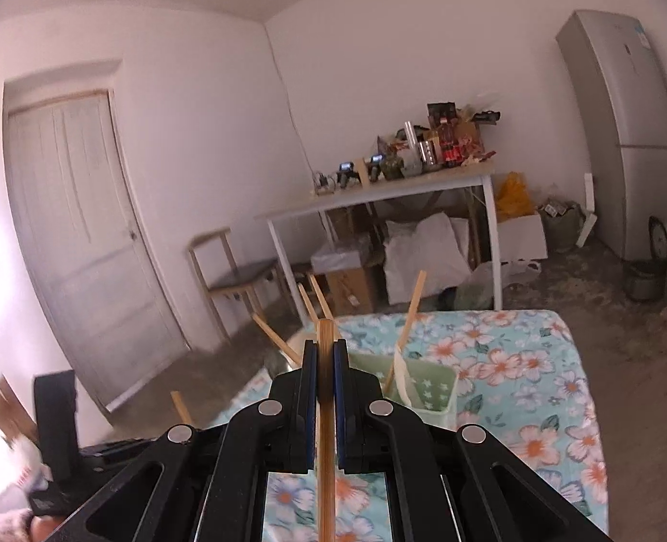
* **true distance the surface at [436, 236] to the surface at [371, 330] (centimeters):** 121.1
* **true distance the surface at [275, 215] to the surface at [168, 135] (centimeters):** 99.5
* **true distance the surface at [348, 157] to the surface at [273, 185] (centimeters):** 68.2
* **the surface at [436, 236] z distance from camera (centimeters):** 159.6
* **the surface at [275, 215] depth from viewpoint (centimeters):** 146.5
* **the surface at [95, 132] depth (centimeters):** 124.1
